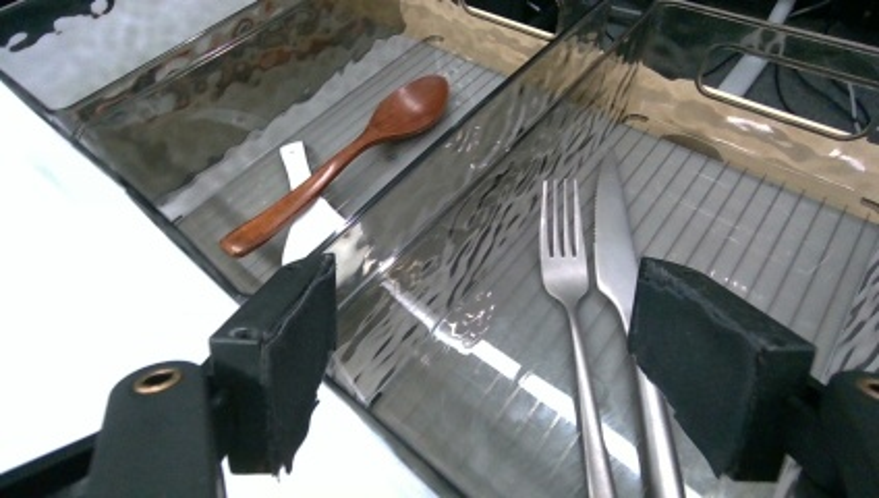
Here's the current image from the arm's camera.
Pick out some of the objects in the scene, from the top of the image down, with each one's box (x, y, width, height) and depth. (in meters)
- transparent plastic tray: [328, 2, 551, 494]; 0.220 m
- brown wooden spoon: [220, 75, 230, 182]; 0.292 m
- silver knife: [595, 151, 89, 347]; 0.232 m
- silver fork: [539, 181, 77, 317]; 0.234 m

